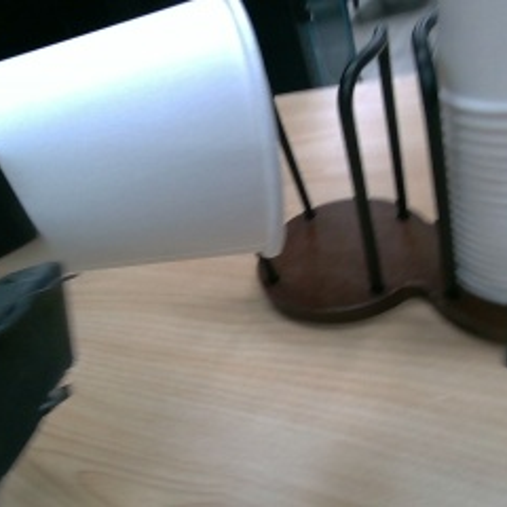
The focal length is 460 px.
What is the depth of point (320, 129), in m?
0.461
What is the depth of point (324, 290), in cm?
26.2
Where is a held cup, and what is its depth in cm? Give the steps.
Pixel: (89, 148)
Edge pixels: (65, 42), (82, 269)
Span in pixels = √((82 - 65)² + (269 - 42)²) = 228 px
Actual span ≈ 5.8 cm
Depth = focal length × actual span / span in pixels = 460 × 5.8 / 228 = 11.7 cm
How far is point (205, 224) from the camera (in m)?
0.119
